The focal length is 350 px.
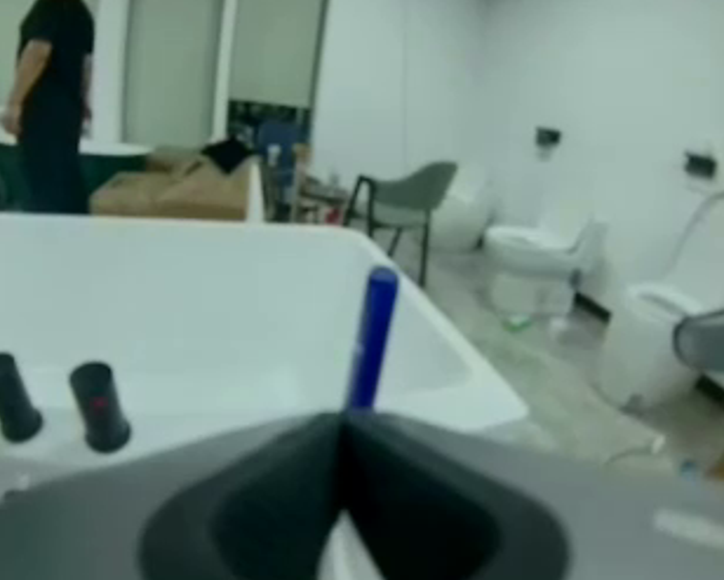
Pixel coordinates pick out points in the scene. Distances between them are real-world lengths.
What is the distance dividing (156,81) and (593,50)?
333.1 centimetres

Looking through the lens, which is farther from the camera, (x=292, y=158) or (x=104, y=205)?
(x=292, y=158)

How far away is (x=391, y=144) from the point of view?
3.052 meters

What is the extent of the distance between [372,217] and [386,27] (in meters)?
2.115

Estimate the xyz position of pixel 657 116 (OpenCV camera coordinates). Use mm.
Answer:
(1728, -933, 1574)

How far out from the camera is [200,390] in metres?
0.906

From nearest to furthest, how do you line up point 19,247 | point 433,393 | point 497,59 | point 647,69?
point 433,393 → point 19,247 → point 647,69 → point 497,59

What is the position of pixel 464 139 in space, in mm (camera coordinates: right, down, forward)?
(1025, -1453, 3218)

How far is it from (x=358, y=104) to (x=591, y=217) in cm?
207.1

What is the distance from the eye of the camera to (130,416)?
1.077ft

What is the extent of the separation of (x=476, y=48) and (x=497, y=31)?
264 mm

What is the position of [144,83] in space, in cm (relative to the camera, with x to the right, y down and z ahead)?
(-178.7, -166.5, 228.4)

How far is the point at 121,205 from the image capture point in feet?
4.342

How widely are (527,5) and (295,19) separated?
78.16 inches

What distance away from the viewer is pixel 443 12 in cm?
260.6

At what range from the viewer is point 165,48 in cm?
220.8

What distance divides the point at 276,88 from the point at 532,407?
2.907 meters

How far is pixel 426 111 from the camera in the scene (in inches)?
117.91

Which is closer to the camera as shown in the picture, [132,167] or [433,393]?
[433,393]

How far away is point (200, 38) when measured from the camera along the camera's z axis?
2.263 m

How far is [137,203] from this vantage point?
1.344 metres

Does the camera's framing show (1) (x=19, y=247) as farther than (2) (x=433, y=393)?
Yes

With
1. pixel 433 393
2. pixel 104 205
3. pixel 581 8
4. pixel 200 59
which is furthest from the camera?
pixel 200 59
